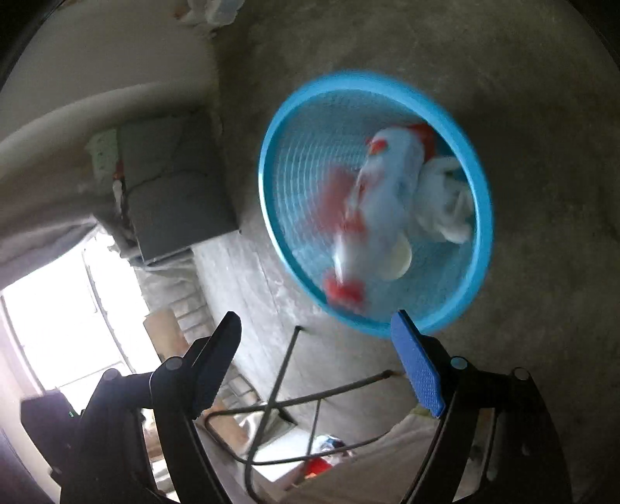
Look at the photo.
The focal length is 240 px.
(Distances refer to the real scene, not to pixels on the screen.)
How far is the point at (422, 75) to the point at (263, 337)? 112.6 cm
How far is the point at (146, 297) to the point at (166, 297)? 19.3 cm
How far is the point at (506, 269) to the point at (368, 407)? 62.3 cm
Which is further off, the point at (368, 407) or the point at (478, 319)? the point at (368, 407)
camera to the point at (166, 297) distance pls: 183.8 cm
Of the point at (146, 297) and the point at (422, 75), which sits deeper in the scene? the point at (146, 297)
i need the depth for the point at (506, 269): 27.7 cm
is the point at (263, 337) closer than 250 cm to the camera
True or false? true
